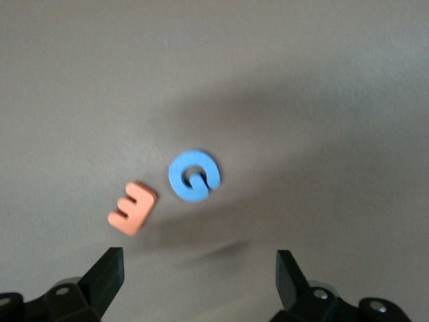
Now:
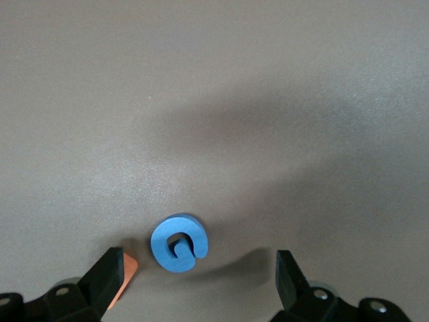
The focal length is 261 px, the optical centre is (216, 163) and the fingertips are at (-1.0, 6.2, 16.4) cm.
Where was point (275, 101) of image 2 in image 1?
[280, 88]
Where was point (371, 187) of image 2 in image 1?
[371, 166]
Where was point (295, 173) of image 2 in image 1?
[297, 156]
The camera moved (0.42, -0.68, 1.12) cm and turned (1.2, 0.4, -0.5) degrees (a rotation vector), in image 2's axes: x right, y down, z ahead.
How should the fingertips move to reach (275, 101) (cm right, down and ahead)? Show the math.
In image 1: (280, 88)
Lens distortion: small
Without the rotation = (280, 88) rotated by (-1.2, -0.4, 0.5) degrees = (278, 95)
Shift in y = 95 - 101 = -6 px, too small to triangulate
Depth by eye ~ 15.0 cm
Right of the camera = (x - centre x) * depth / focal length = (275 - 216) * 15.0 / 261 = 3.4 cm
Down from the camera = (y - centre y) * depth / focal length = (101 - 163) * 15.0 / 261 = -3.6 cm
From the fingertips = (right, down, depth) - fingertips = (3.4, -3.6, 15.0) - (-1.0, 6.2, 16.4) = (4.4, -9.8, -1.4) cm
Between the fingers? no
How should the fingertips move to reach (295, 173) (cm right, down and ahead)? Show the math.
In image 1: (297, 156)
Lens distortion: small
Without the rotation = (297, 156) rotated by (-1.2, -0.4, 0.5) degrees = (295, 162)
Shift in y = 162 - 173 = -11 px
Pixels from centre = 162 - 163 = -1 px
Depth = (focal length * move down - pixels from centre * move ahead) / shift = (261 * (-0.68) - (-1) * 1.12) / (-11) = (-177.48 - (-1.12)) / (-11) = -176.36 / (-11) = 16.0 cm
Right of the camera = (x - centre x) * depth / focal length = (295 - 216) * 16.0 / 261 = 4.8 cm
Down from the camera = (y - centre y) * depth / focal length = (173 - 163) * 16.0 / 261 = 0.6 cm
From the fingertips = (right, down, depth) - fingertips = (4.8, 0.6, 16.0) - (-1.0, 6.2, 16.4) = (5.8, -5.6, -0.4) cm
Between the fingers? no
